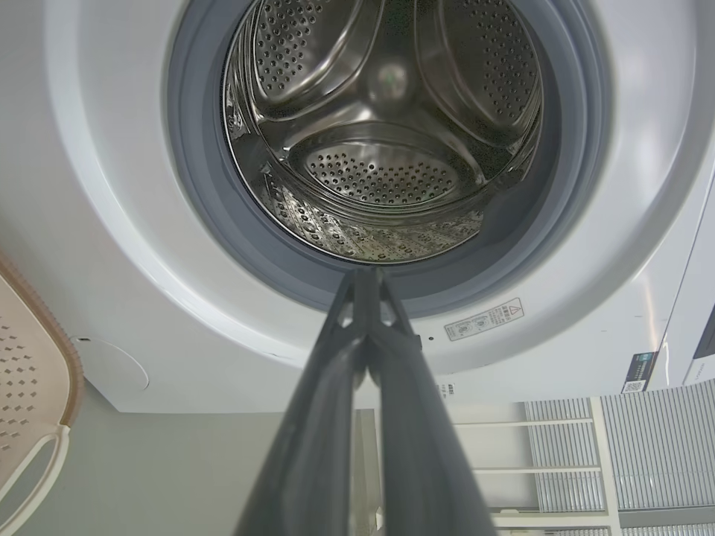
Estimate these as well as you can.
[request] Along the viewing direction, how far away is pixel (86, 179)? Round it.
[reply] 33 cm
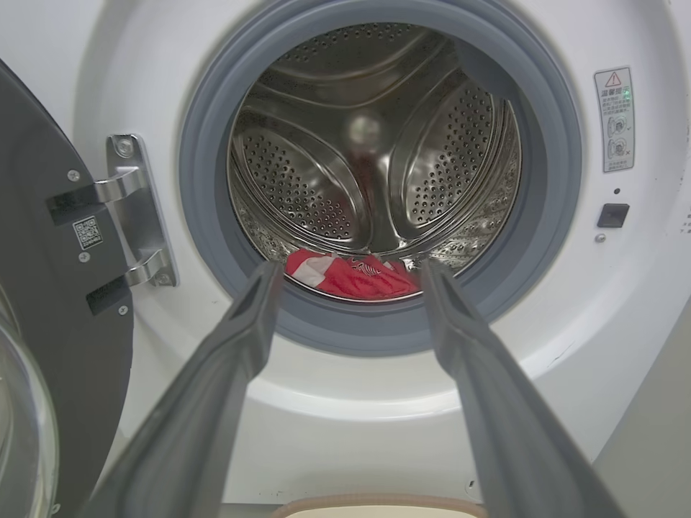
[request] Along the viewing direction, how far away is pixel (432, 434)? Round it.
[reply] 43 cm
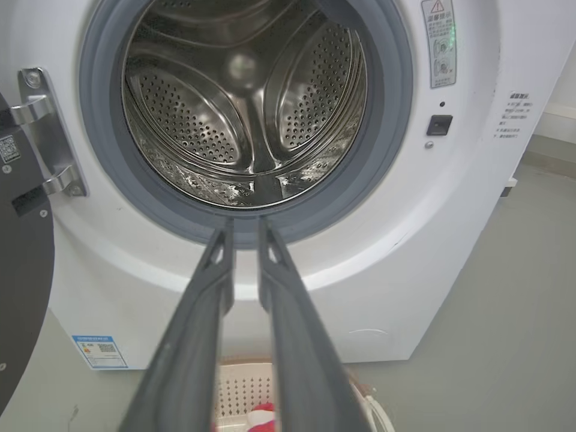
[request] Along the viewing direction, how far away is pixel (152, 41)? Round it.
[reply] 59 cm
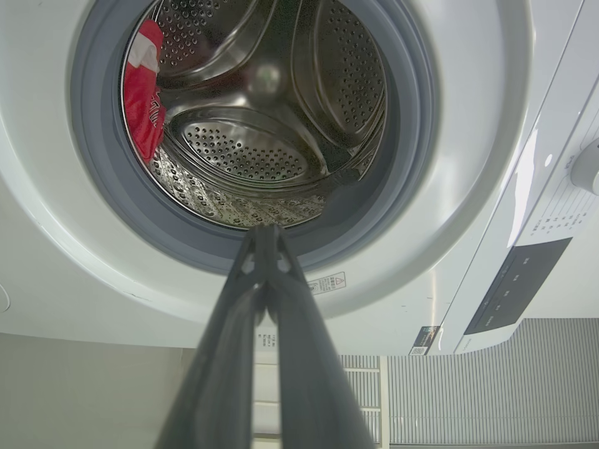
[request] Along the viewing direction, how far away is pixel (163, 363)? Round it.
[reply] 125 cm
